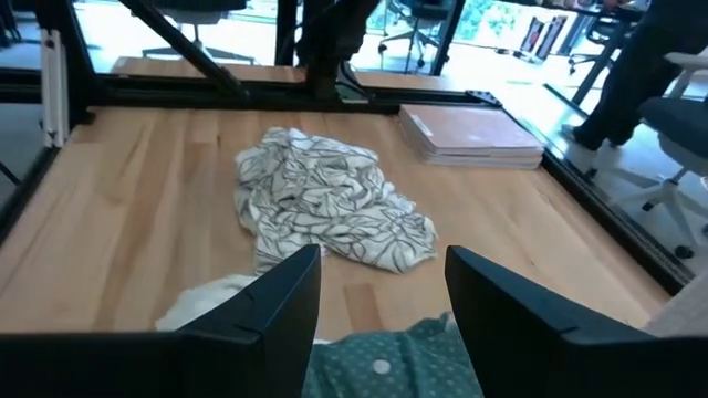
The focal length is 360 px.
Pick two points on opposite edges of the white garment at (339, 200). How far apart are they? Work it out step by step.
True size ≈ 21.7 cm
Edges: (236, 200), (409, 200)
Size in pixels = 409 - 236 = 173 px
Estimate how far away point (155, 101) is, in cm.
56.3
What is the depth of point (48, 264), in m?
0.34
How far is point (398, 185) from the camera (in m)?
0.52
